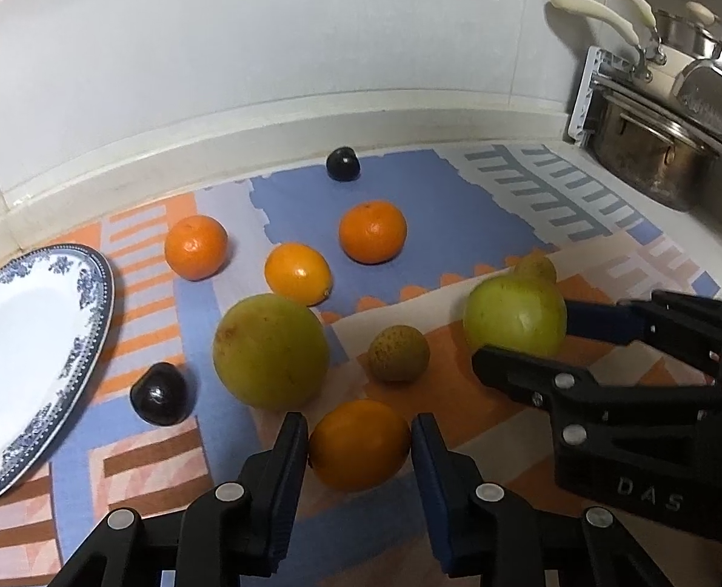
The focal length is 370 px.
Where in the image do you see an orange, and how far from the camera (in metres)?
(359, 444), 0.106 metres

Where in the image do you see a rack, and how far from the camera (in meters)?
[588, 96], 0.413 meters

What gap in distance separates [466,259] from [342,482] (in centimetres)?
17.3

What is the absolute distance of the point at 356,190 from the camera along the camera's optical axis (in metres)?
0.299

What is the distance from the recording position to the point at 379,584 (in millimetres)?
102

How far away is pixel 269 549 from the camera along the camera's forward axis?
0.061 metres

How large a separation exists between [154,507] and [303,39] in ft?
1.177

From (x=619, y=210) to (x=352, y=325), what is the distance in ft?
1.069

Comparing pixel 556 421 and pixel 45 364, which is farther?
pixel 45 364

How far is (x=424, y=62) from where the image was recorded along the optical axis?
1.122ft

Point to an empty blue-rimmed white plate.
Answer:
(9, 368)

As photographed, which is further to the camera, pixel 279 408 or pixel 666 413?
pixel 279 408

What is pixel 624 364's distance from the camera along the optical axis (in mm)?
179

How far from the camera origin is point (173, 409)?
138mm

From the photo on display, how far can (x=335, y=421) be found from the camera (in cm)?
11.3

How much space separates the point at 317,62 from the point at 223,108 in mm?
97

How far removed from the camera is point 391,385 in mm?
167

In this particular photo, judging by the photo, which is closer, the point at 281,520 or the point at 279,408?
the point at 281,520

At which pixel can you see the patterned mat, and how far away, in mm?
(424,202), 291 mm

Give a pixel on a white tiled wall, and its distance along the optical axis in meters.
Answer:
(273,38), 0.267 meters

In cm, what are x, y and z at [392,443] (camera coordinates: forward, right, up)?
(10.9, 1.0, -4.7)

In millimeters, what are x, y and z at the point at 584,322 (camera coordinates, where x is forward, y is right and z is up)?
(157, 108, -12)
